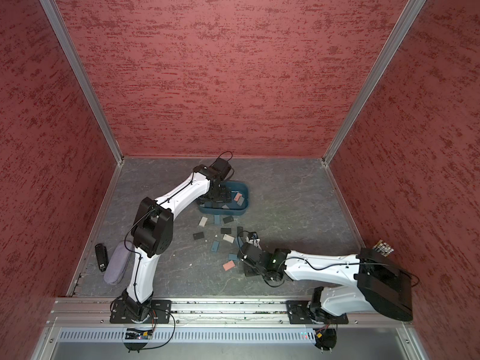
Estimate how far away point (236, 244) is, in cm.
91.1
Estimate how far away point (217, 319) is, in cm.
74.4
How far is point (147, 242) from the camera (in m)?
0.544
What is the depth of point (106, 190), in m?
1.144
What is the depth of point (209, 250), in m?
0.896
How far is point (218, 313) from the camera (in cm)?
76.6
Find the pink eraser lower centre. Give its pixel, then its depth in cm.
(229, 265), 85.6 cm
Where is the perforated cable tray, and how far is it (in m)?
(267, 336), 0.717 m
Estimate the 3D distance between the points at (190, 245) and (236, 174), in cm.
44.7
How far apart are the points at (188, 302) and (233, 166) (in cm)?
69.2
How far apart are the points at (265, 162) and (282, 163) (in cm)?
9.8
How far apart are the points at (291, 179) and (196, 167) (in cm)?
64.8
